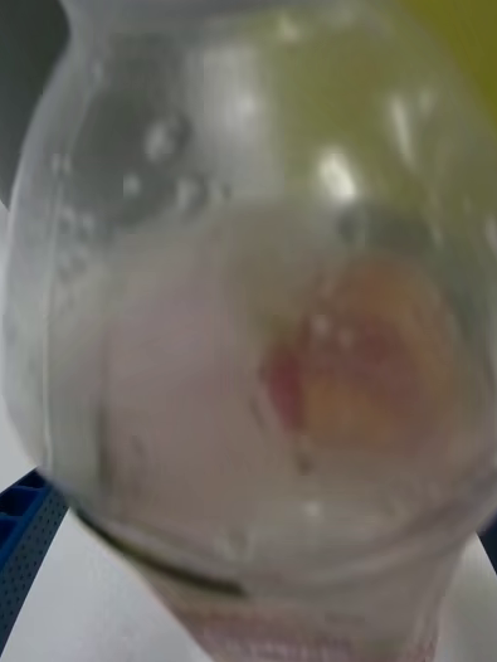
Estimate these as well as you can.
Q: Find the real distance, not the image one, between point (x=10, y=82) and point (x=473, y=616). Tell me briefly.
A: My estimate is 13 inches.
Q: What's the camera's distance to point (x=10, y=82)? Tell me briefly.
A: That's 10 inches.
Q: Kindly provide the distance between point (x=52, y=657) and point (x=473, y=578). Tell me briefly.
A: Close to 6 inches.
Q: Please tell me the depth of point (x=149, y=648) as seen from the camera. Tell me briefly.
A: Close to 7 inches.
Q: What distance is point (x=52, y=657) from the camera at? Tell me briefly.
A: It's roughly 7 inches from the lens.
Q: how far away is point (x=473, y=616) from the camera in this shot
Tell me briefly.
A: Maybe 6 inches.
Q: What's the range from the camera to point (x=102, y=554)? Tell me briefly.
A: I'd estimate 8 inches.
Q: Camera distance of point (x=473, y=578)? Tell me briefly.
A: Somewhere near 7 inches.
